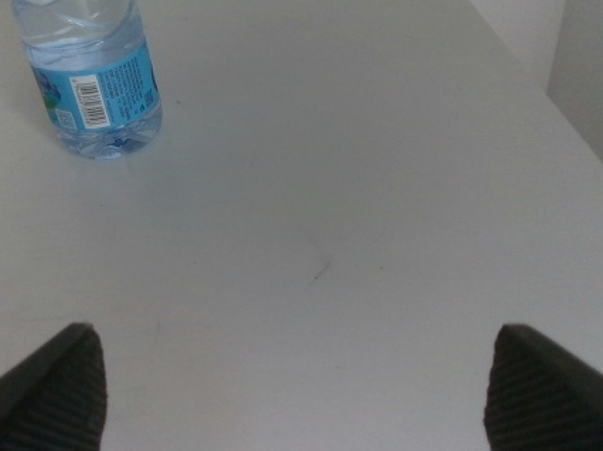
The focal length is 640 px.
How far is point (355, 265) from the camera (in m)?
0.300
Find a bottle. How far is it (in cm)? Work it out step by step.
Pixel: (77, 17)
Endpoints: (30, 59), (142, 24)
Apparent size = sqrt((142 - 30)^2 + (59 - 24)^2) = 117 px
True size: about 6.4 cm
Depth = focal length * true size / apparent size = 640 * 6.4 / 117 = 35.0 cm
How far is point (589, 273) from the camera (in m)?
0.284
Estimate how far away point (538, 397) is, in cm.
9.8
